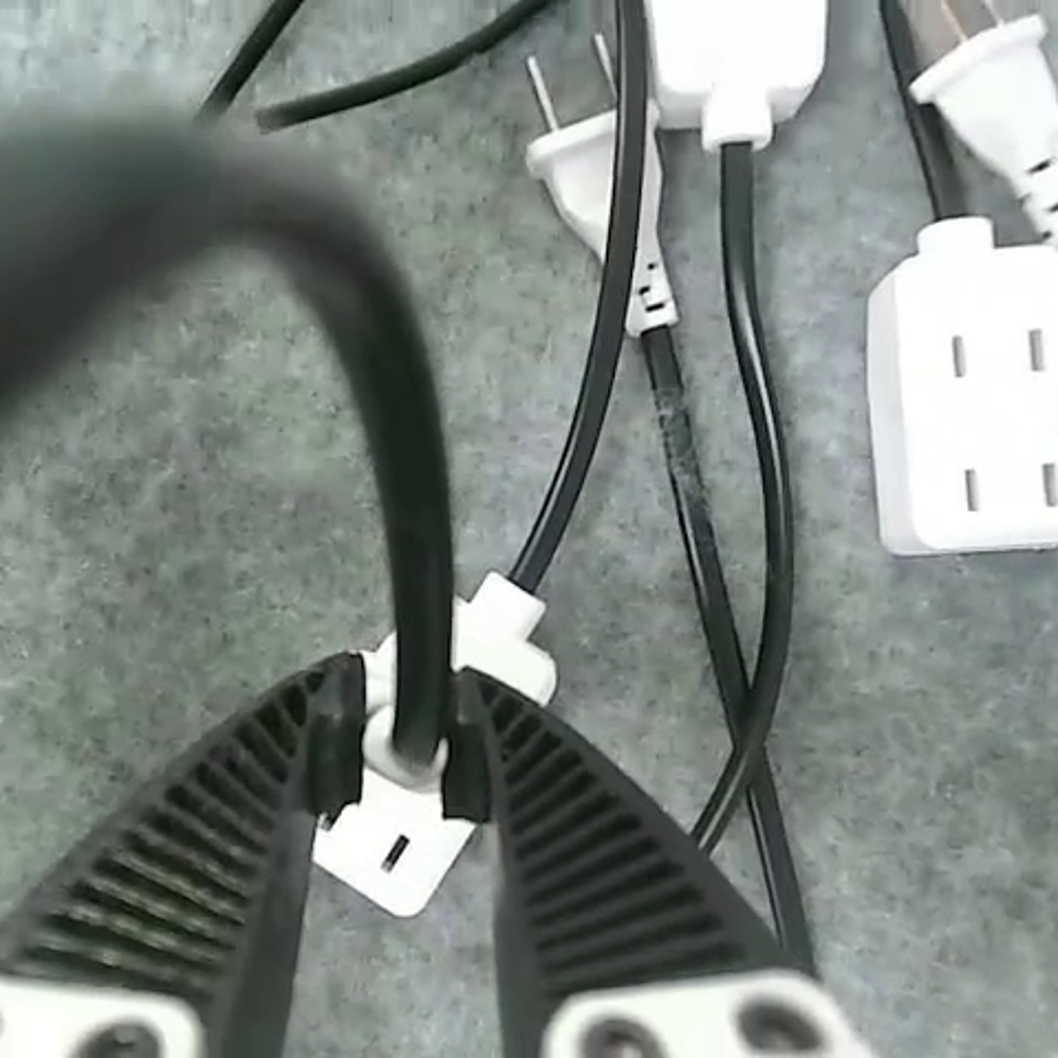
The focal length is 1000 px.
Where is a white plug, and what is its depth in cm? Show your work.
Position in the image: (739, 65)
Edges: (653, 74), (818, 74)
Size in pixels = 818 - 653 = 165 px
Real size ~ 3.0 cm
Depth = focal length * real size / size in pixels = 1000 * 3.0 / 165 = 18.2 cm
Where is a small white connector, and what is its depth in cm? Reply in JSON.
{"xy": [391, 847], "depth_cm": 17.5}
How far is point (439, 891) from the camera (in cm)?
19.0
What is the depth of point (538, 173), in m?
0.202
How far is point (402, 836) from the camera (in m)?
0.175
